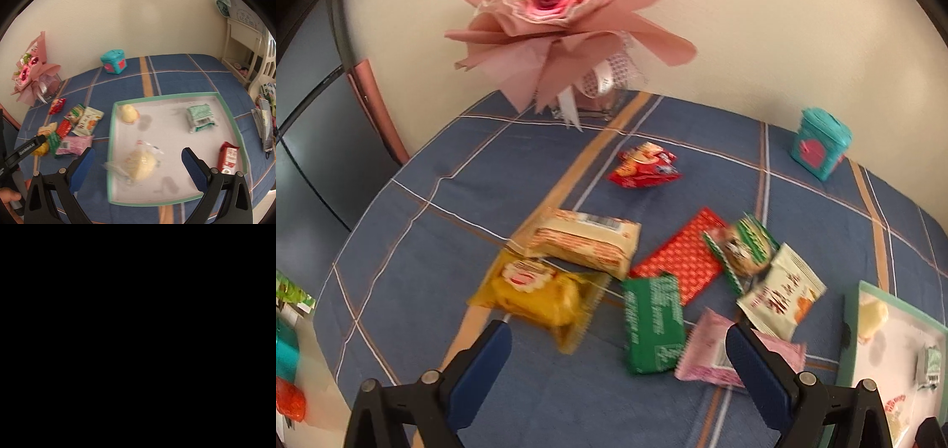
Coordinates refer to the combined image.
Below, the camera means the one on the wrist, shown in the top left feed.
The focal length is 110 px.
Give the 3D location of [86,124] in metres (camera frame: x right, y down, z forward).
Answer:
(-0.136, 0.017, 0.262)

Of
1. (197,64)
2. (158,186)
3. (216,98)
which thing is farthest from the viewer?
(197,64)

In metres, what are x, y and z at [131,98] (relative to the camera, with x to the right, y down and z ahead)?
(-0.018, -0.060, 0.310)

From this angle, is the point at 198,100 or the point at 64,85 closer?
the point at 198,100

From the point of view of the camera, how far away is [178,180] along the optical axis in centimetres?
17.1

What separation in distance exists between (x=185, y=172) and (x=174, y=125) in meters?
0.110

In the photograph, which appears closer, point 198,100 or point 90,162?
point 90,162

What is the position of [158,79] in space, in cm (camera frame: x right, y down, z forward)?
(7.0, -13.1, 33.6)

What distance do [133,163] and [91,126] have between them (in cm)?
16.1

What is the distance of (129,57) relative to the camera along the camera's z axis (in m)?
0.461

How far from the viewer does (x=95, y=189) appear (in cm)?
18.4

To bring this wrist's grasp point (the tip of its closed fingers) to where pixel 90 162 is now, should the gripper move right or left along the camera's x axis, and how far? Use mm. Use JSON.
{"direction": "left", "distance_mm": 49}

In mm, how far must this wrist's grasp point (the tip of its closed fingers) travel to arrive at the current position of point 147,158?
49

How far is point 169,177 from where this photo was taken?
0.178 meters

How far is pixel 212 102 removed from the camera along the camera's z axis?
0.253 metres

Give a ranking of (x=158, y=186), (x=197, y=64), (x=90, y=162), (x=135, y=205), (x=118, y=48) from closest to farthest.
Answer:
(x=90, y=162) → (x=135, y=205) → (x=158, y=186) → (x=197, y=64) → (x=118, y=48)

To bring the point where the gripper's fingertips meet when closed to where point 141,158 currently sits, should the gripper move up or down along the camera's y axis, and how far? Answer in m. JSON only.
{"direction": "down", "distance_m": 0.028}

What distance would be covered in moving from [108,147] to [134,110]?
4.29 inches

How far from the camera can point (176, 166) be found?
188 mm

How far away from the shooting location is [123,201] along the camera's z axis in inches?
6.38

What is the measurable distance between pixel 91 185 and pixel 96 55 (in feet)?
1.750

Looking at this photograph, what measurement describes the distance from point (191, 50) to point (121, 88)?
16.95 inches

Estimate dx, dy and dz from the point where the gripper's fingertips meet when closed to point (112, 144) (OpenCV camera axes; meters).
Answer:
(-0.055, 0.021, 0.089)

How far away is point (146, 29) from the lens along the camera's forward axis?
1.139ft

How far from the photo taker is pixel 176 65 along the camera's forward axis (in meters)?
0.374

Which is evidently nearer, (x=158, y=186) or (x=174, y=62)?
(x=158, y=186)

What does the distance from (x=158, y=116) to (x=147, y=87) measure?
0.380ft
